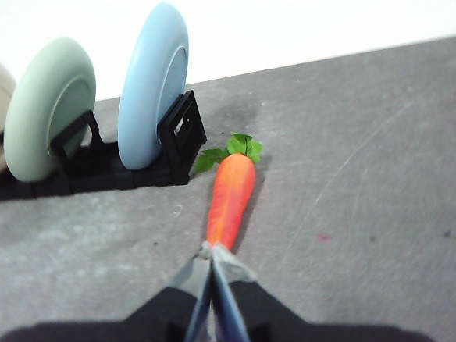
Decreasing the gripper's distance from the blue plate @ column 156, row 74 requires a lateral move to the left.
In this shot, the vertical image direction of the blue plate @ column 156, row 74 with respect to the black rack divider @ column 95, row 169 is up.
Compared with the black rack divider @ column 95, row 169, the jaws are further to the right in the image.
